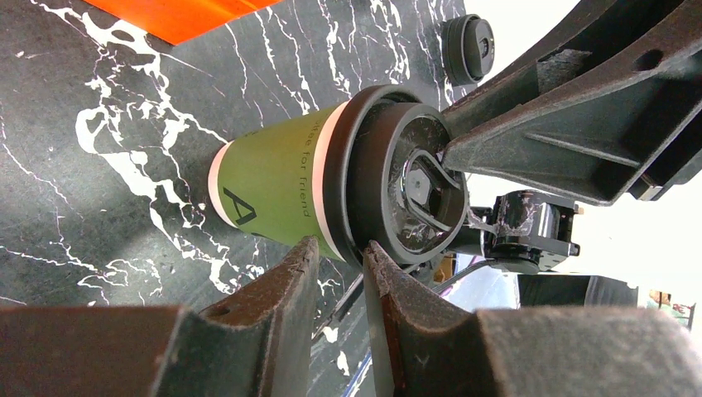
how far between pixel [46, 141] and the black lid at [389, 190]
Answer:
14.9 centimeters
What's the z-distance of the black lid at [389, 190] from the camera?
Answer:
14.8 centimeters
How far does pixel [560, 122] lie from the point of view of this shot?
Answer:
15.0 centimeters
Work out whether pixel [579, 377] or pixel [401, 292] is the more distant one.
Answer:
pixel [401, 292]
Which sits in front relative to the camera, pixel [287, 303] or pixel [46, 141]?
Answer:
pixel [287, 303]
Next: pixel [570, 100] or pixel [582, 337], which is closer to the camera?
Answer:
pixel [582, 337]
